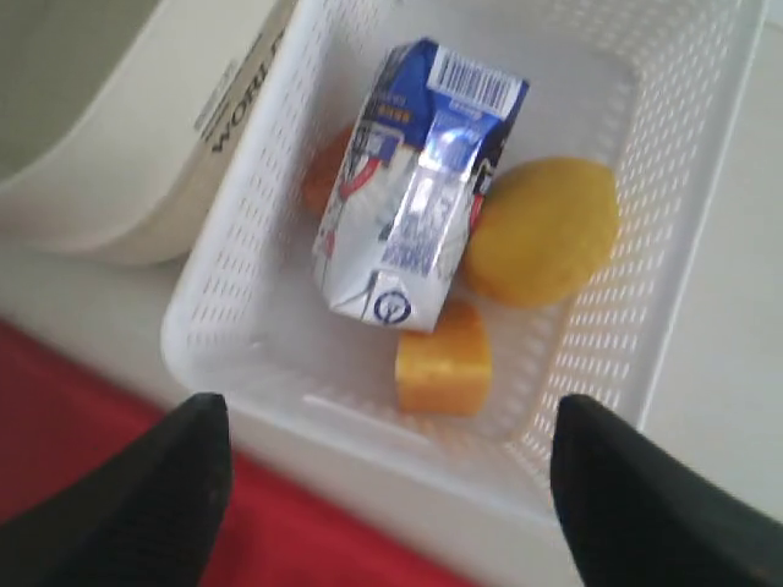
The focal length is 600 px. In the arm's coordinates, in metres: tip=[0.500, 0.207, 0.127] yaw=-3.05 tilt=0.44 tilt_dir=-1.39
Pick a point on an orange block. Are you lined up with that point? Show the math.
Orange block: at (442, 360)
Spot straight below the gripper: (399, 385)
Offset right in the picture ~ 0.015 m
Offset up in the picture ~ 0.010 m
Picture right, in the arm's axes = (cos(yaw), sin(yaw)) = (cos(-3.05), sin(-3.05)) = (-0.996, -0.091)
Picture up, in the arm's axes = (-sin(yaw), cos(yaw)) = (0.091, -0.996)
Move = offset right * picture right + offset up * picture up = 0.015 * (-0.996, -0.091) + 0.010 * (0.091, -0.996) = (-0.014, -0.011) m
Target = tip + move = (0.500, 0.207) + (-0.014, -0.011) = (0.486, 0.196) m
Length of the move = sqrt((-0.014)**2 + (-0.011)**2) = 0.018 m
Lined up (within 0.02 m)? 0.018 < 0.02, so yes
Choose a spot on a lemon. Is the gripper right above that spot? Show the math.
Lemon: at (541, 231)
Spot straight below the gripper: (399, 385)
Offset right in the picture ~ 0.051 m
Offset up in the picture ~ 0.058 m
Picture right, in the arm's axes = (cos(yaw), sin(yaw)) = (cos(-3.05), sin(-3.05)) = (-0.996, -0.091)
Picture up, in the arm's axes = (-sin(yaw), cos(yaw)) = (0.091, -0.996)
Move = offset right * picture right + offset up * picture up = 0.051 * (-0.996, -0.091) + 0.058 * (0.091, -0.996) = (-0.046, -0.062) m
Target = tip + move = (0.500, 0.207) + (-0.046, -0.062) = (0.454, 0.145) m
Length of the move = sqrt((-0.046)**2 + (-0.062)**2) = 0.077 m
Lined up (within 0.02 m)? 0.077 >= 0.02, so no
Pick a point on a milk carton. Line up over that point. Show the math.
Milk carton: at (417, 184)
Spot straight below the gripper: (399, 385)
Offset right in the picture ~ 0.005 m
Offset up in the picture ~ 0.071 m
Picture right, in the arm's axes = (cos(yaw), sin(yaw)) = (cos(-3.05), sin(-3.05)) = (-0.996, -0.091)
Picture up, in the arm's axes = (-sin(yaw), cos(yaw)) = (0.091, -0.996)
Move = offset right * picture right + offset up * picture up = 0.005 * (-0.996, -0.091) + 0.071 * (0.091, -0.996) = (0.001, -0.071) m
Target = tip + move = (0.500, 0.207) + (0.001, -0.071) = (0.501, 0.136) m
Length of the move = sqrt(0.001**2 + (-0.071)**2) = 0.071 m
Lined up to begin with (within 0.02 m)? 0.071 >= 0.02, so no
